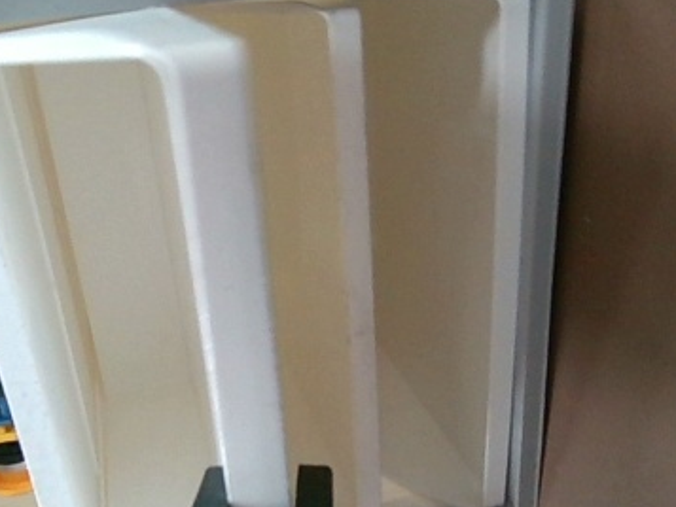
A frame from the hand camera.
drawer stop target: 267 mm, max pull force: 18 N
Please identify which of the point at (x=254, y=436) and the point at (x=372, y=383) is nearest the camera. Reply in plain English.

The point at (x=254, y=436) is the nearer one.

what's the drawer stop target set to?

267 mm

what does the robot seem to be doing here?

opening or closing a white drawer

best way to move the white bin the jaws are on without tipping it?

grip the rim, slide it slowly and level

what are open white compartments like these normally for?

storing things

